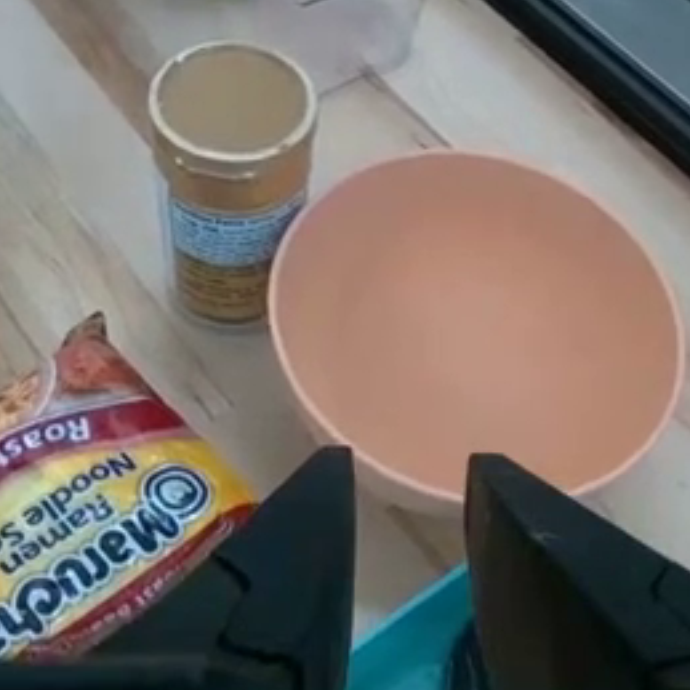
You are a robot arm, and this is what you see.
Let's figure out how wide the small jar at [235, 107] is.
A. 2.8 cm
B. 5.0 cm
B.
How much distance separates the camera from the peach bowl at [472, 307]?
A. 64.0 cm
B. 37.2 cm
B.
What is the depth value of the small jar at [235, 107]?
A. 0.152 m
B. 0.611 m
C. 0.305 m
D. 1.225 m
C.
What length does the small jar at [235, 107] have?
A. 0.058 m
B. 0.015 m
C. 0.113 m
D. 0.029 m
C.
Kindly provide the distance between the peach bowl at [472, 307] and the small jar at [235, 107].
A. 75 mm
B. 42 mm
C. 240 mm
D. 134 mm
D.
